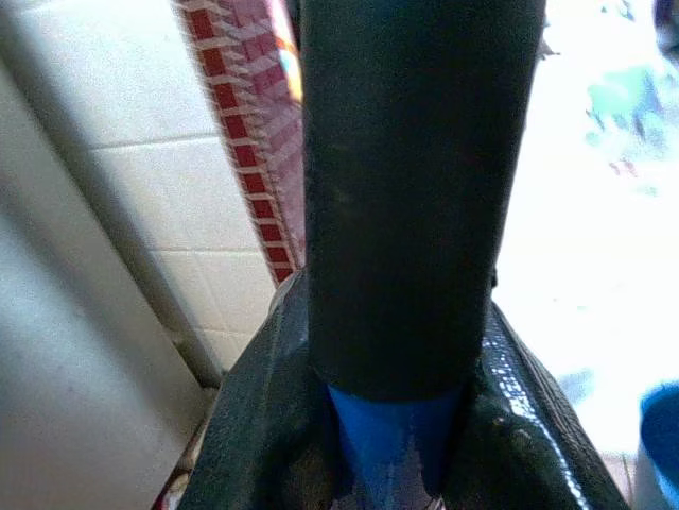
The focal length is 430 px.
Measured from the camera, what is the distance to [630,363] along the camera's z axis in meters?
1.023

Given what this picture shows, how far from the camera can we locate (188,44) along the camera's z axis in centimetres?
60.4

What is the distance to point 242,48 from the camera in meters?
0.597

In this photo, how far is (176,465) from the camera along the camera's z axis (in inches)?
37.50

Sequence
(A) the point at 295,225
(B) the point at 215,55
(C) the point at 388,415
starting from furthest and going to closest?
1. (A) the point at 295,225
2. (B) the point at 215,55
3. (C) the point at 388,415

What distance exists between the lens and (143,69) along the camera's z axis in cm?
66.1

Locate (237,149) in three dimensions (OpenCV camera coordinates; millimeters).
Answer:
(-163, -160, 691)

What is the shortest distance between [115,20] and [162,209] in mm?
341

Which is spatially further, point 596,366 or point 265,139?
point 596,366

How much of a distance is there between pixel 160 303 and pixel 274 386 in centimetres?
96.1

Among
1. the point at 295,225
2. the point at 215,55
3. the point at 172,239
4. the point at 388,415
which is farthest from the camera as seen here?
the point at 172,239

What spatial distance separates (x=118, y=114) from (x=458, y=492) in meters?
0.821

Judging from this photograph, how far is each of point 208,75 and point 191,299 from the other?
54.8cm

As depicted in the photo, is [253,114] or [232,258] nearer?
[253,114]

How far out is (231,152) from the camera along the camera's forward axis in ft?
2.282

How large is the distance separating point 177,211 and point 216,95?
0.942 ft

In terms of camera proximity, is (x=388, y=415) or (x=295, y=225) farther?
(x=295, y=225)

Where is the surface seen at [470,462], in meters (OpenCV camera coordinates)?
(0.019, 0.030, 0.061)

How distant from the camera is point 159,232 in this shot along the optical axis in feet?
2.946

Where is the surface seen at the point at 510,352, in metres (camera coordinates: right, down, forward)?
(0.025, 0.015, 0.063)

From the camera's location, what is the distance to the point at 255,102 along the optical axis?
2.085 feet

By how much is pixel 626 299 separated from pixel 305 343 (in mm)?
1385

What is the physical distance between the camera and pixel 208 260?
2.955 feet
